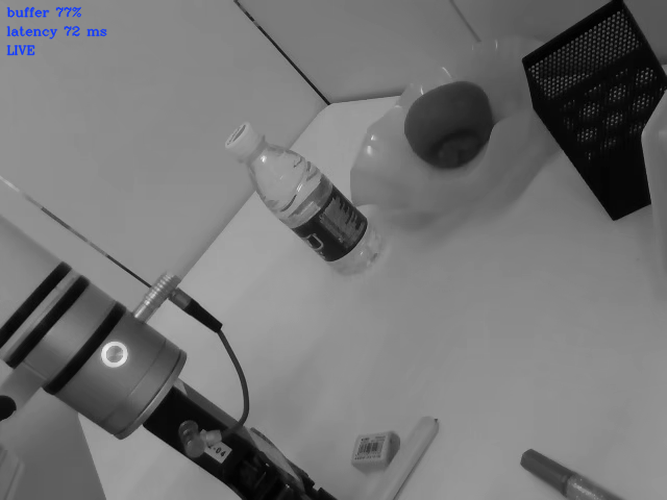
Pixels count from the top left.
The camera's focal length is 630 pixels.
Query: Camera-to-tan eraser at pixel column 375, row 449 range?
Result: The tan eraser at pixel column 375, row 449 sits about 437 mm away.
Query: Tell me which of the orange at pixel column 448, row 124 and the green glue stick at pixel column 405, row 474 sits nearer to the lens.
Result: The green glue stick is closer.
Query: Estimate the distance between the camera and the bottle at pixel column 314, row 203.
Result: About 582 mm.
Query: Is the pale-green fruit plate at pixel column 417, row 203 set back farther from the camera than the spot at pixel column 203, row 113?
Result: no
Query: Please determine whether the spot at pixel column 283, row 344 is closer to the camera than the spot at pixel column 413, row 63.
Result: yes
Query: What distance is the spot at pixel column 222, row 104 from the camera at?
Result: Somewhere near 964 mm.
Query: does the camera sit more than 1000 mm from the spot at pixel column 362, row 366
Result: no
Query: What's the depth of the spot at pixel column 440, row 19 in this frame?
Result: 671 mm.
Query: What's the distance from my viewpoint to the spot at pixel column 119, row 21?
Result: It's roughly 872 mm from the lens.
